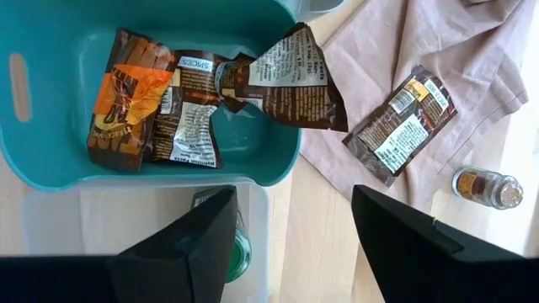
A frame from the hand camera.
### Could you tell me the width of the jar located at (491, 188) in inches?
1.5

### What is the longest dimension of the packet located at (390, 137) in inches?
4.9

